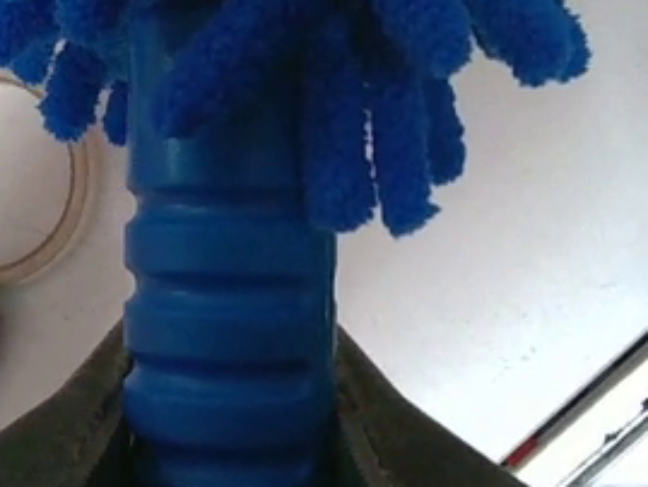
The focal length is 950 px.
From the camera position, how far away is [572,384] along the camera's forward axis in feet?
1.107

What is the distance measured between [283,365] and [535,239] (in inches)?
9.64

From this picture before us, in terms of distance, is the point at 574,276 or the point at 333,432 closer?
the point at 333,432

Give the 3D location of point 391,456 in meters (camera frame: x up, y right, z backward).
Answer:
(-0.021, 0.006, -0.093)

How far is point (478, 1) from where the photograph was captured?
106 millimetres

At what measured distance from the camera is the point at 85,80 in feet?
0.404

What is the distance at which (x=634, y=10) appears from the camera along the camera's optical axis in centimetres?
33.7

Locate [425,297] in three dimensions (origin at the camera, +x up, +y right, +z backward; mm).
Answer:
(-19, 36, -349)

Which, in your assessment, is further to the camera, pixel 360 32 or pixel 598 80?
pixel 598 80

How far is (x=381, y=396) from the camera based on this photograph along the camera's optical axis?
0.112 m

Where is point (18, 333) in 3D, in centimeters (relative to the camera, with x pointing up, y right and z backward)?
(-3.7, -12.6, -38.2)

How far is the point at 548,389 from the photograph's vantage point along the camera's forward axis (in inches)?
13.35

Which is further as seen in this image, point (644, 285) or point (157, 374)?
point (644, 285)

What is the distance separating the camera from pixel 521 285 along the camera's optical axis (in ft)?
1.122

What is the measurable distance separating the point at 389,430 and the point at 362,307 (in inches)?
9.95

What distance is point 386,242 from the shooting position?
35.2cm

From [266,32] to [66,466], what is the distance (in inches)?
1.94

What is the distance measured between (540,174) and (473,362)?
7.1 cm

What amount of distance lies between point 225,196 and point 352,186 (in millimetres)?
15

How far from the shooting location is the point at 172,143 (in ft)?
0.356

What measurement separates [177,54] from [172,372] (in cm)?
3.7
